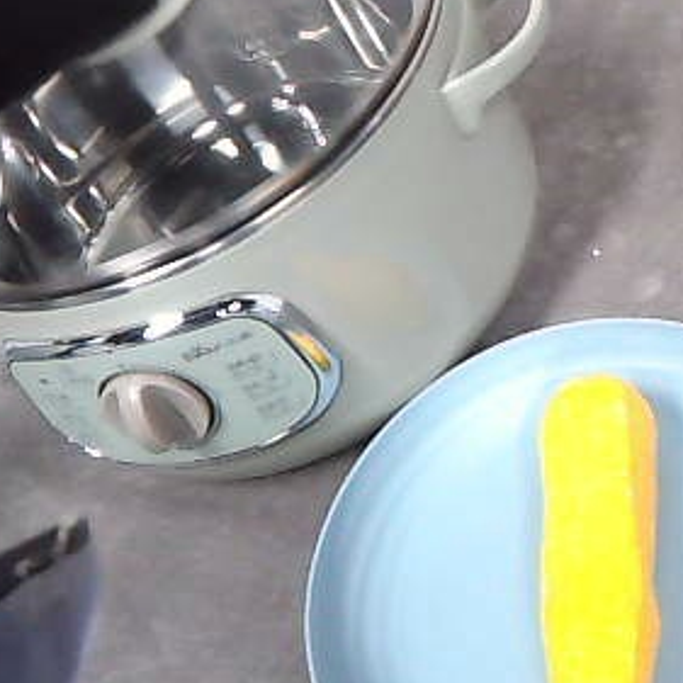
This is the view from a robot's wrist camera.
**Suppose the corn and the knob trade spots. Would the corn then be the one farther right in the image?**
no

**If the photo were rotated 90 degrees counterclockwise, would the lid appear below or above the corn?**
below

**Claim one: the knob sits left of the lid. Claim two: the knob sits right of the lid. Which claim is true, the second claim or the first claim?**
the first claim

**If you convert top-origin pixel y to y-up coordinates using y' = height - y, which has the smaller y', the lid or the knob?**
the knob

